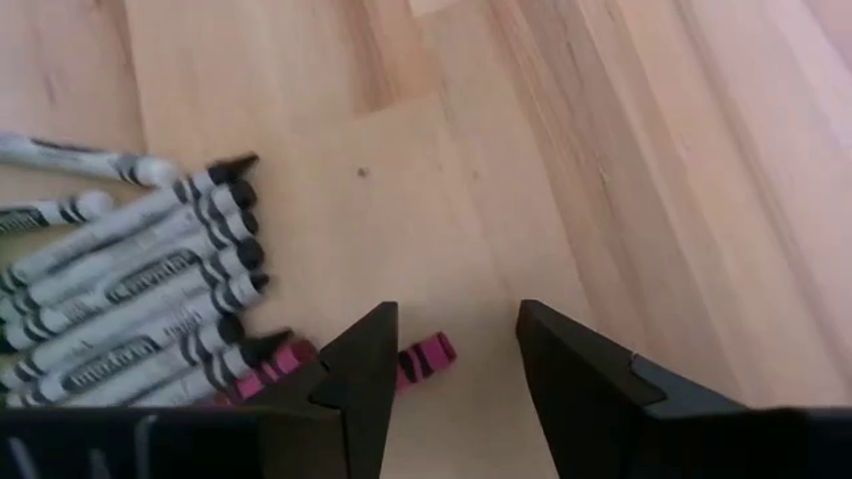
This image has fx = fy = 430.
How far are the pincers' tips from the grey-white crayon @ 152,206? 0.093 m.
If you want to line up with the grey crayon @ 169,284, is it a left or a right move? Left.
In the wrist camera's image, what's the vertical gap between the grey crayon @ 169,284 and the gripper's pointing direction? 0.004 m up.
